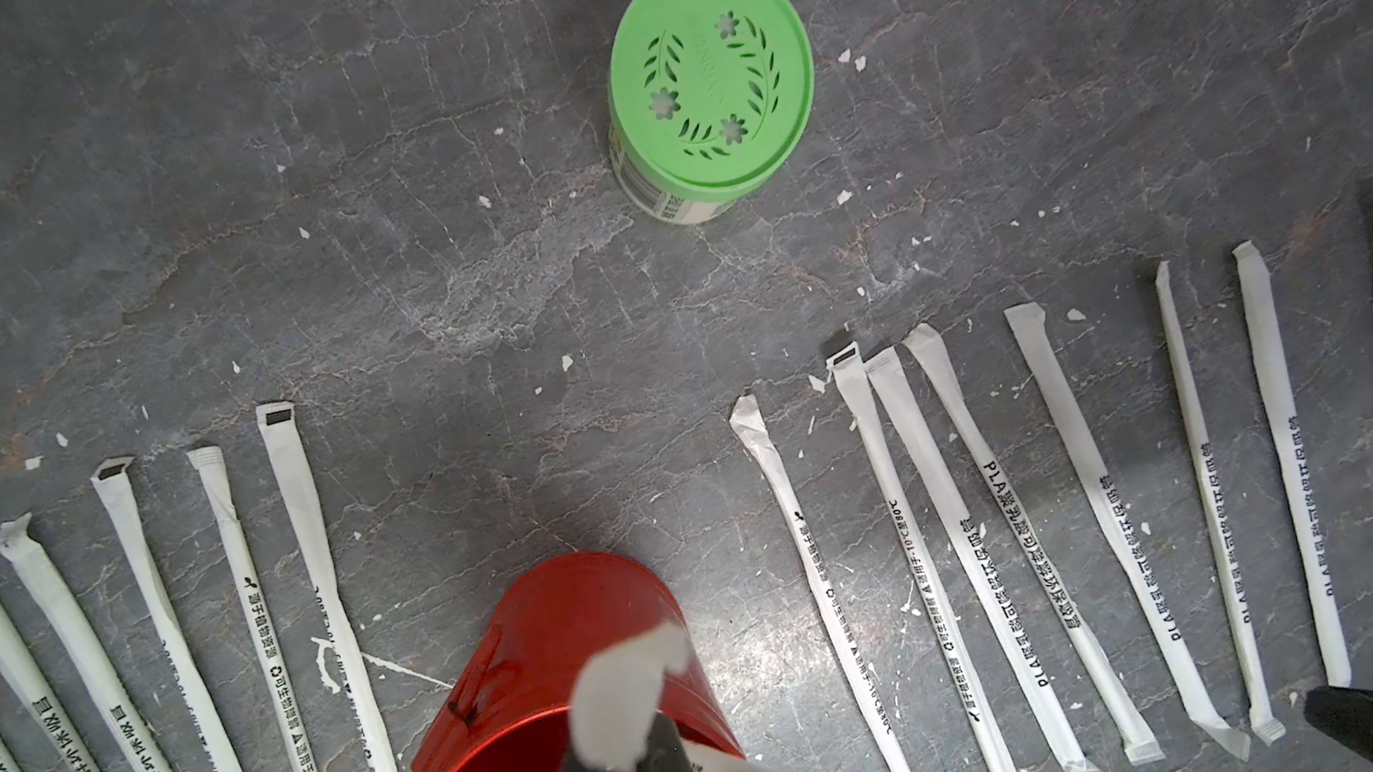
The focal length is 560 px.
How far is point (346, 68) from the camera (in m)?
0.218
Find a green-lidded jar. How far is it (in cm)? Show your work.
Pixel: (715, 76)
Opposite edges: (609, 96), (812, 96)
Apparent span = 812 − 609 = 203 px
Real span ≈ 6.7 cm
Depth = focal length × real span ÷ apparent span = 560 × 6.7 ÷ 203 = 18.5 cm
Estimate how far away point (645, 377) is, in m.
0.239
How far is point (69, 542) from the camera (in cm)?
22.5
